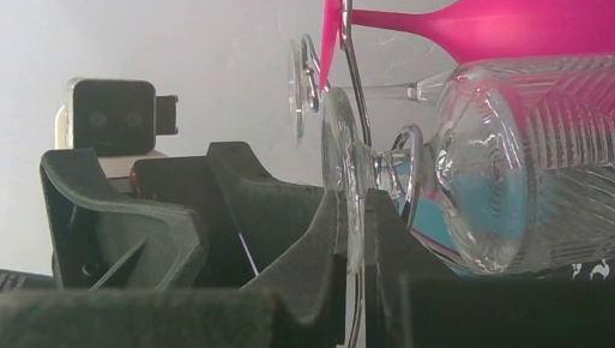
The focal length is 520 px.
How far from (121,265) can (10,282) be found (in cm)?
12.7

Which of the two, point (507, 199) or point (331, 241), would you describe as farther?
point (507, 199)

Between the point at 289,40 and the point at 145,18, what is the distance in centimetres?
15.9

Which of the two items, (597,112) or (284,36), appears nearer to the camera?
(597,112)

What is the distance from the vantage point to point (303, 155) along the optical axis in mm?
677

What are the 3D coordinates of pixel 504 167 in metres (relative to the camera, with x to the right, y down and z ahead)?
(0.056, -0.002, 0.144)

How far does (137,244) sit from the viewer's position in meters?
0.194

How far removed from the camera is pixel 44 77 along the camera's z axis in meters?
0.604

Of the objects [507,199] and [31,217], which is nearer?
[507,199]

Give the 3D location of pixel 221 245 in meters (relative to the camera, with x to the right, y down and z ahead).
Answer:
(-0.041, 0.035, 0.266)

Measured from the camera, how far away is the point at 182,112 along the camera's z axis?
2.088 ft

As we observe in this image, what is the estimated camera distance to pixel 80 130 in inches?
11.01

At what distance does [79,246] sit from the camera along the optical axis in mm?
224

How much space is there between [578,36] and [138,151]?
0.234 m

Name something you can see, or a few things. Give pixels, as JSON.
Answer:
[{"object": "pink glass", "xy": [565, 7]}]

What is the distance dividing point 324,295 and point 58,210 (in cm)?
18.7

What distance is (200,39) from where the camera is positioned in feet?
1.962

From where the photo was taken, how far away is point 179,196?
27.3 centimetres
